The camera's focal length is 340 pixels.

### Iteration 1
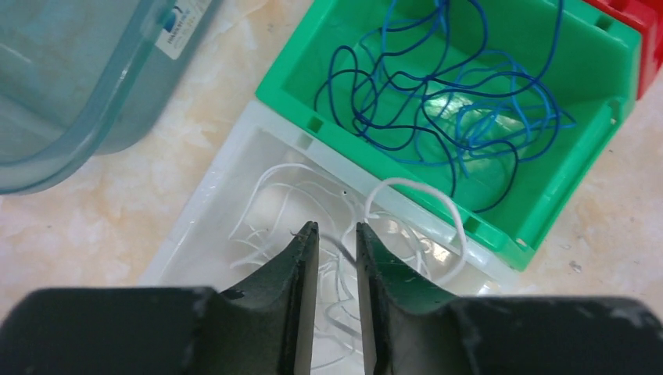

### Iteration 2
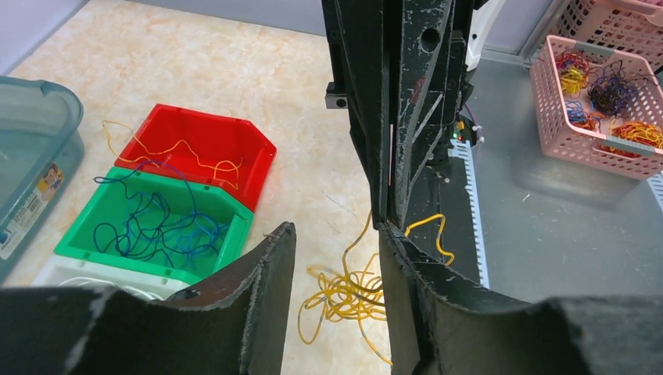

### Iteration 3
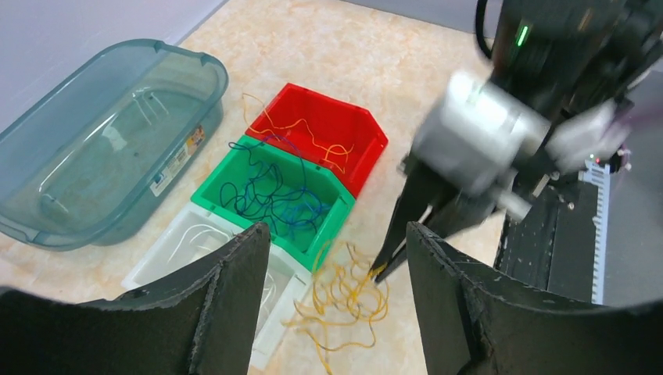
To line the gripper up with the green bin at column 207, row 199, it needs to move 167 millimeters to the left.
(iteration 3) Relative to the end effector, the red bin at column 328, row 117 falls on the left.
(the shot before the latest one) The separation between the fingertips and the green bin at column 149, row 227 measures 388 millimeters.
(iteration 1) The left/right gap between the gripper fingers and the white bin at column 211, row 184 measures 63 millimeters to the left.
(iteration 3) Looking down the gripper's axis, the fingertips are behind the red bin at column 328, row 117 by 350 millimeters.
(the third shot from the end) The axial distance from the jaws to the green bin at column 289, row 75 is 68 millimeters.
